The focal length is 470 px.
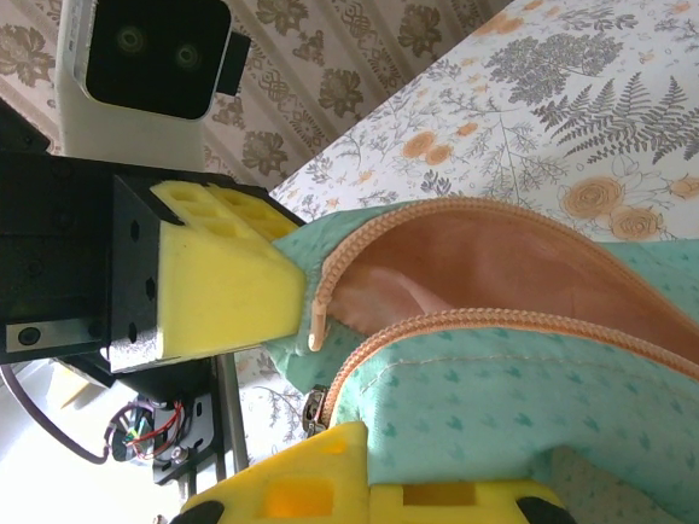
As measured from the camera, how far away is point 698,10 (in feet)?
1.27

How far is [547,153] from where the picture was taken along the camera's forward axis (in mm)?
383

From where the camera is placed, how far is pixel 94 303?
0.506 feet

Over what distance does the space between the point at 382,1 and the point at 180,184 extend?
0.59 meters

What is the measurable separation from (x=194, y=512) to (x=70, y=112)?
0.438 ft

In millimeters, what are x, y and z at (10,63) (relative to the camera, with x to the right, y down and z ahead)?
(-392, -229, 553)

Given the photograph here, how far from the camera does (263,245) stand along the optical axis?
121mm

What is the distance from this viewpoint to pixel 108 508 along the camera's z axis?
415 millimetres

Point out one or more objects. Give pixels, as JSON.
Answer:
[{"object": "metal zipper slider", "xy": [314, 409]}]

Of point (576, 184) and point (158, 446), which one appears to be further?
point (158, 446)

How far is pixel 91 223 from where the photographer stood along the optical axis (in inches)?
5.83

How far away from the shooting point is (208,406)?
41.3 cm

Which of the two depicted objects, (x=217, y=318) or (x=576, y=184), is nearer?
(x=217, y=318)

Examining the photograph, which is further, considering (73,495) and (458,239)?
(73,495)

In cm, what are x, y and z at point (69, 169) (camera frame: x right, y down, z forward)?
(-8.3, -2.7, 14.1)

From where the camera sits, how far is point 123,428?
47.2 cm

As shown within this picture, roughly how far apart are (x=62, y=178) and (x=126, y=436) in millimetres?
365

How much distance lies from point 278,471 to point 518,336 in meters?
0.05
